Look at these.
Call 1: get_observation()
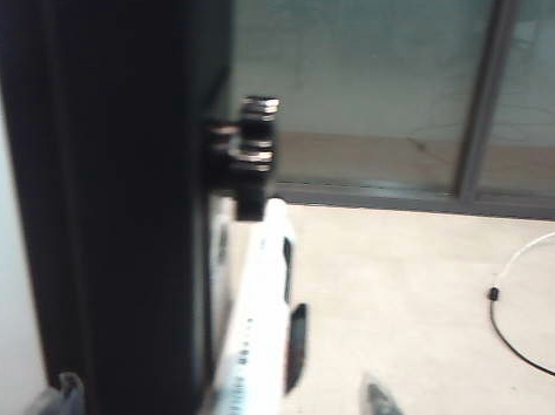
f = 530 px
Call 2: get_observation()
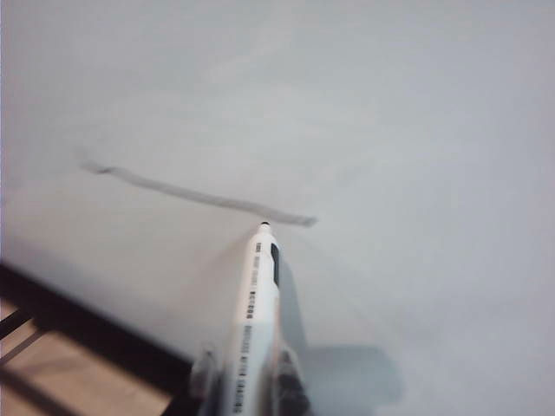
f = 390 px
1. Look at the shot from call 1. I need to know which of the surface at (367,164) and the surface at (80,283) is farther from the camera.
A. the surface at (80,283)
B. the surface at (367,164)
B.
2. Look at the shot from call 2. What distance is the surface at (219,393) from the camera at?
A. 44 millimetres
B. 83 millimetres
B.
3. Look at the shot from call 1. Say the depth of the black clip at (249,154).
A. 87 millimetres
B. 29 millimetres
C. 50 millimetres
A.
